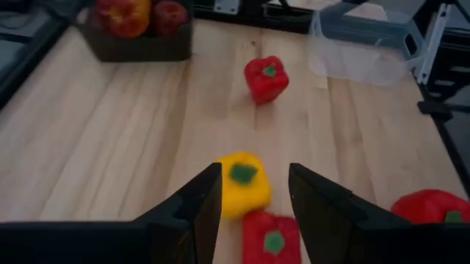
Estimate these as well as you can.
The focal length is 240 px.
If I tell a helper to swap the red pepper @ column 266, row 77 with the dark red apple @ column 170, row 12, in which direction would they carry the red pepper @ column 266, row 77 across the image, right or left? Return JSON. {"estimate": "left"}
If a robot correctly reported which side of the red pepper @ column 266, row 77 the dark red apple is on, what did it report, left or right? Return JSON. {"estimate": "left"}
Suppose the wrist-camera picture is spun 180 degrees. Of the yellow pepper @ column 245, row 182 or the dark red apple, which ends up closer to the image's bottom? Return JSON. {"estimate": "the dark red apple"}
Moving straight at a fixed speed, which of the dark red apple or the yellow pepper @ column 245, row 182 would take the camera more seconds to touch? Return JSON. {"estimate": "the dark red apple"}
